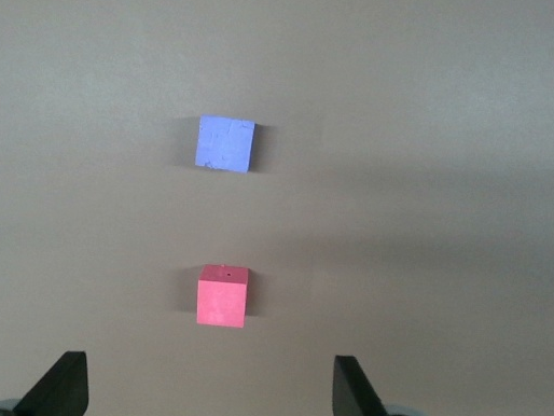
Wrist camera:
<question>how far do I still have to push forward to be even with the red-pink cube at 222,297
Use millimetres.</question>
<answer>351 millimetres</answer>
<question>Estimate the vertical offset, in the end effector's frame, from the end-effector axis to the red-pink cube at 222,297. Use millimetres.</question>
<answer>down 64 millimetres</answer>
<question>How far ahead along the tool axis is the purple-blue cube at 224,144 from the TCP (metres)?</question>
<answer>0.326 metres</answer>
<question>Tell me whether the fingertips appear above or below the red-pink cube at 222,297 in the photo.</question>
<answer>below</answer>
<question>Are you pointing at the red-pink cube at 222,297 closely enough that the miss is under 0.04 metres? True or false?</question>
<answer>false</answer>
